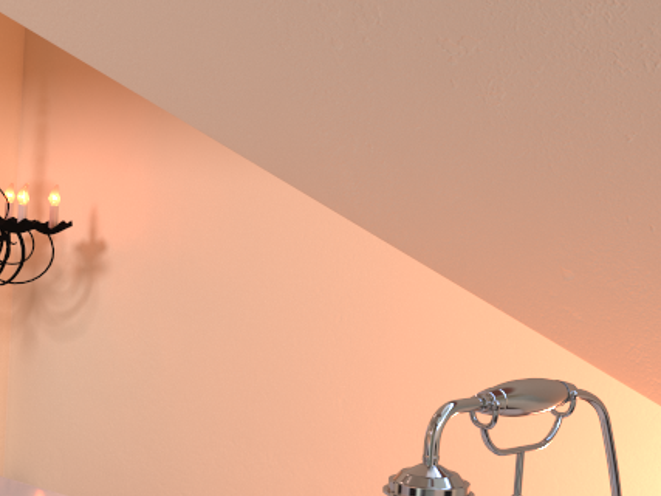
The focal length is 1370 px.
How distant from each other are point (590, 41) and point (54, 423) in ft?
9.95

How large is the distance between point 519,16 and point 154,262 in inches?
95.7

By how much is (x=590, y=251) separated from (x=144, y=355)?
7.63 feet

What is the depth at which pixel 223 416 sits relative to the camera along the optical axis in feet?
13.1

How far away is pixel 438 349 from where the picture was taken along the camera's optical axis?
3511mm

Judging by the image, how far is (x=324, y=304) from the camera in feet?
12.3

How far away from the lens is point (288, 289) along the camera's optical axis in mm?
3836

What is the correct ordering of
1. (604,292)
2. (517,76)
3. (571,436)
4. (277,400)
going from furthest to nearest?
(277,400)
(571,436)
(604,292)
(517,76)

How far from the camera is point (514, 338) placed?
11.0 ft

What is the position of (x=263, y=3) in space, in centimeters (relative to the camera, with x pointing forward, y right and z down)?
(218, -11, -39)

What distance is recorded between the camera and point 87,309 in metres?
4.39

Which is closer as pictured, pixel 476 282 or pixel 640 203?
pixel 640 203

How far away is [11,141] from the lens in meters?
4.60

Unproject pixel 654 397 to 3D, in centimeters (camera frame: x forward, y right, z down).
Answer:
(227, 52, 24)

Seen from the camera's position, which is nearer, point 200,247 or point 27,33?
point 200,247

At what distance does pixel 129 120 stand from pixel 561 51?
2.54m

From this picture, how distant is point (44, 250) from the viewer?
4.53 m

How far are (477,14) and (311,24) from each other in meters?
0.30

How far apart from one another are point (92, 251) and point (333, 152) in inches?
86.9

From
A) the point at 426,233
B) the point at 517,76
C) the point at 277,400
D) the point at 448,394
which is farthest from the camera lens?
the point at 277,400

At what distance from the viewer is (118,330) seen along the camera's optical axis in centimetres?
429

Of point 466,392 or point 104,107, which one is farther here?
point 104,107

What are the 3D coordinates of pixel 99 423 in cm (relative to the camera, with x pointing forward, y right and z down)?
(435, -74, 56)
